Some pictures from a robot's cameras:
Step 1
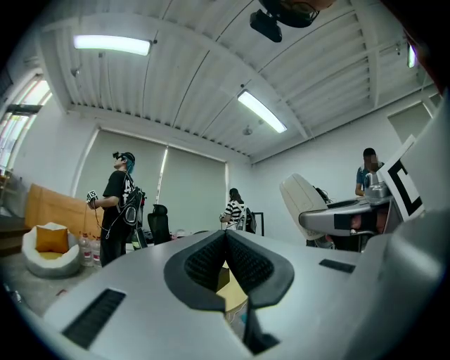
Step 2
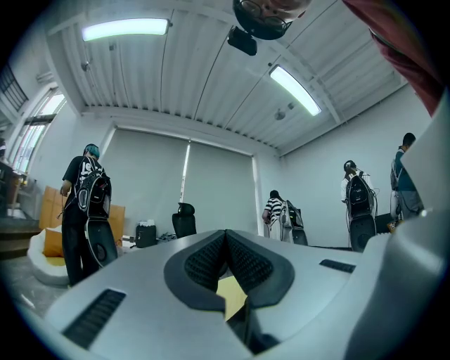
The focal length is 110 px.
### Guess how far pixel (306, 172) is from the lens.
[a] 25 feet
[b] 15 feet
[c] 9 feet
c

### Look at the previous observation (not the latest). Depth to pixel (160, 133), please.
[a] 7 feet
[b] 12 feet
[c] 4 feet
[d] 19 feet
a

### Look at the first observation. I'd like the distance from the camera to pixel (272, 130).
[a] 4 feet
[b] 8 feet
b

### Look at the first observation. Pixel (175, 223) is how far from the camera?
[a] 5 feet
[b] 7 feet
b

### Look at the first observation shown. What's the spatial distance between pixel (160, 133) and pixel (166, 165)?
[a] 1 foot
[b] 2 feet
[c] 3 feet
c

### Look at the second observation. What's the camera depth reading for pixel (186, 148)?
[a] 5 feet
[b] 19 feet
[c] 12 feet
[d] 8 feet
d

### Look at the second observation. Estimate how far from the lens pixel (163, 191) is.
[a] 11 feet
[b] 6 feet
b

